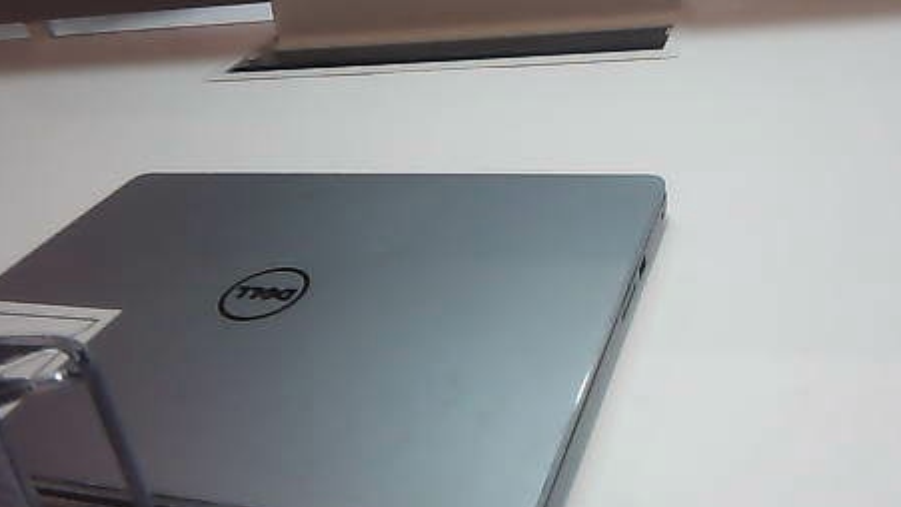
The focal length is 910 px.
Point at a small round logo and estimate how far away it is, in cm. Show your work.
Position in the image: (264, 294)
Edge pixels: (218, 308), (308, 279)
Apparent span = √((308 - 218)² + (308 - 279)²) = 95 px
Physical span ≈ 4.0 cm
Depth = focal length × physical span / apparent span = 910 × 4.0 / 95 = 38.3 cm
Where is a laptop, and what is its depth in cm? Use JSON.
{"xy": [358, 366], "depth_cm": 35.1}
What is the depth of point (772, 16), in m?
0.678
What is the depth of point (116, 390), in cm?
36.2
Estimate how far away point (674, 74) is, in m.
0.609
